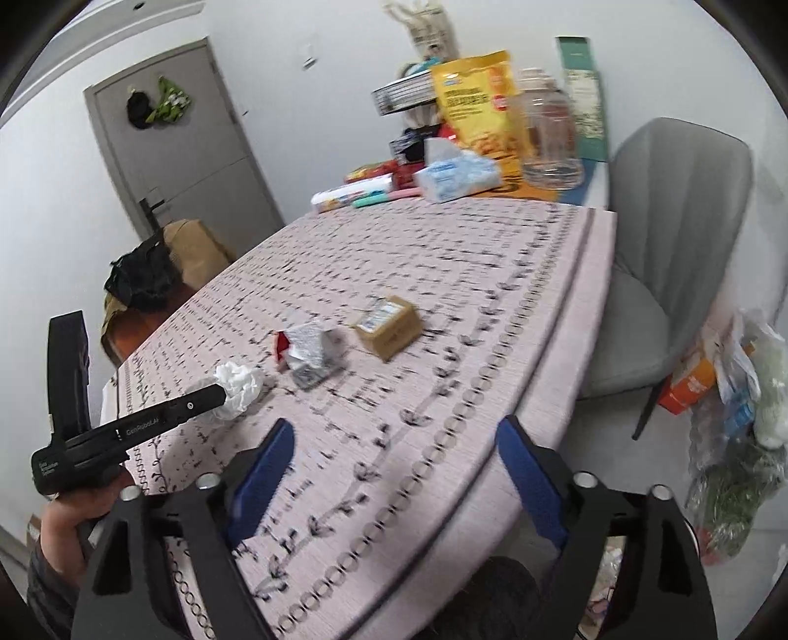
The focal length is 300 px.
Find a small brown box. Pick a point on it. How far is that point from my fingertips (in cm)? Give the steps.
Where the fingertips would meet: at (396, 421), depth ≈ 12.9 cm
Small brown box: at (389, 327), depth ≈ 22.9 cm
Ahead = object depth − fingertip depth = 22.9 − 12.9 = 10.0 cm
Right of the fingertips ≈ -0.4 cm
Down from the fingertips ≈ -4.4 cm
Distance = √(ahead² + right² + down²) = √(10.0² + (-0.4)² + (-4.4)²) = 10.9 cm
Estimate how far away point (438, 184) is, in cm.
45.6
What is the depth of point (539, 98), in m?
0.34
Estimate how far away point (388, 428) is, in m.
0.20
